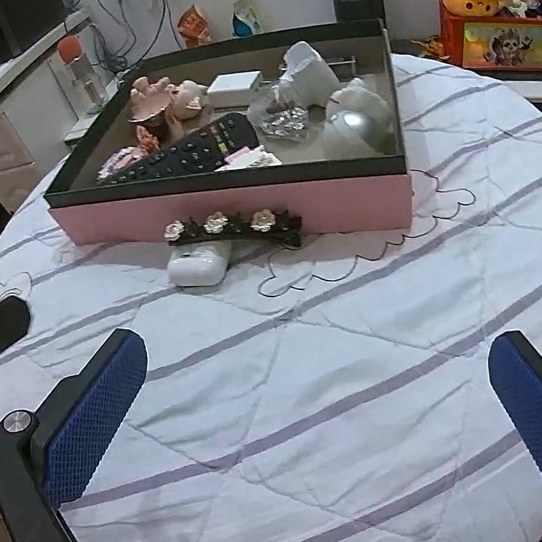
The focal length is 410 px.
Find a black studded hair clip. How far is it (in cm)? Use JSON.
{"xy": [265, 226], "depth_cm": 25.6}
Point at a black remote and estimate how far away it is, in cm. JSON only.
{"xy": [206, 148], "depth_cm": 32.8}
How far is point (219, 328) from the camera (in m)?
0.24
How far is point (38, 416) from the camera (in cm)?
6.5
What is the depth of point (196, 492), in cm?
16.9
